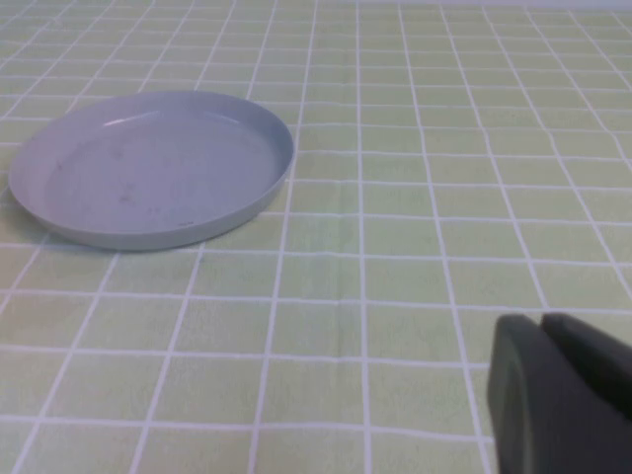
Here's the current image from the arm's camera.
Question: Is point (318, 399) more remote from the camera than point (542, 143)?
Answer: No

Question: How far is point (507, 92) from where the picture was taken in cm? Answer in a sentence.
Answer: The estimated depth of point (507, 92) from the camera is 53.6 cm.

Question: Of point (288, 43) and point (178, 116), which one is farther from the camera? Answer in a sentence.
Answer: Of point (178, 116) and point (288, 43), the more remote from the camera is point (288, 43).

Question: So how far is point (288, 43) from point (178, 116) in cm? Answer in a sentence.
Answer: Point (288, 43) and point (178, 116) are 19.0 cm apart.

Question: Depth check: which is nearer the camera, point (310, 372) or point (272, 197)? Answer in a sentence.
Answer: Between point (310, 372) and point (272, 197), the one closer to the camera is point (310, 372).

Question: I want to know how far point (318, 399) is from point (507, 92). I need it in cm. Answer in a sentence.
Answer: A straight line from point (318, 399) to point (507, 92) would be 37.4 cm long.

